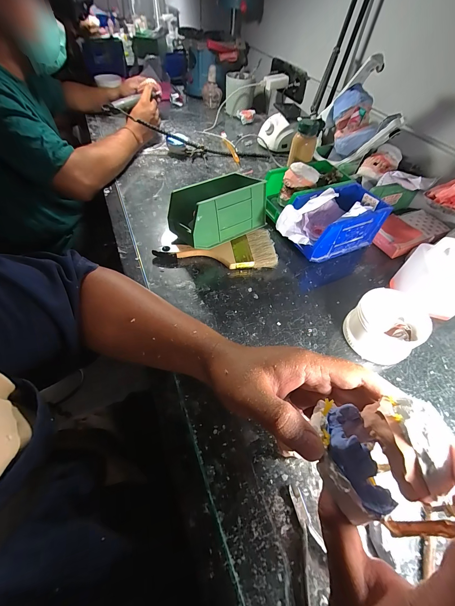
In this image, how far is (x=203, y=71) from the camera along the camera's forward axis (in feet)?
3.214

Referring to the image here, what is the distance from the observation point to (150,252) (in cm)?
48.1

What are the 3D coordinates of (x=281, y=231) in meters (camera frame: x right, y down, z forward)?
(0.095, -0.126, 0.457)

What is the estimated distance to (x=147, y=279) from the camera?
0.448m

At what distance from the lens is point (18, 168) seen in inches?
21.02

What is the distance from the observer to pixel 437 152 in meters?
0.529

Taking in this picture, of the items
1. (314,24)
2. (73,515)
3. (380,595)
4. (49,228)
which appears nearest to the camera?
(380,595)

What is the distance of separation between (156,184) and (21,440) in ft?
1.966

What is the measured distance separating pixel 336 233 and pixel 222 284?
0.218 metres

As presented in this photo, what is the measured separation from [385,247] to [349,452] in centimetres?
45.9

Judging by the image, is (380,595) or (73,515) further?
(73,515)

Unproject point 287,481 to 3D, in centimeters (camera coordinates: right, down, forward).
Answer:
(6.5, 19.6, 28.5)

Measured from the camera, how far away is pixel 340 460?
0.573ft

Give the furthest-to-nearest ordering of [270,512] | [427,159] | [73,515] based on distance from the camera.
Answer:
[427,159] → [270,512] → [73,515]

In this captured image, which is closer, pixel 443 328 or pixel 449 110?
pixel 443 328

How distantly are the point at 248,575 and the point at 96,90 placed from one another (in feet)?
3.930

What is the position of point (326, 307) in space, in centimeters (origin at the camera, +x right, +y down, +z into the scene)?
(16.5, 0.7, 43.5)

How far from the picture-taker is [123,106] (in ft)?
2.194

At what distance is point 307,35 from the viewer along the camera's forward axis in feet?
3.217

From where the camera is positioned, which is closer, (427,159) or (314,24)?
(427,159)

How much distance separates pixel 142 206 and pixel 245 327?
37.4 centimetres

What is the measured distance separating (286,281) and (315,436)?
32.0 cm

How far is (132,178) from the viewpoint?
0.662m
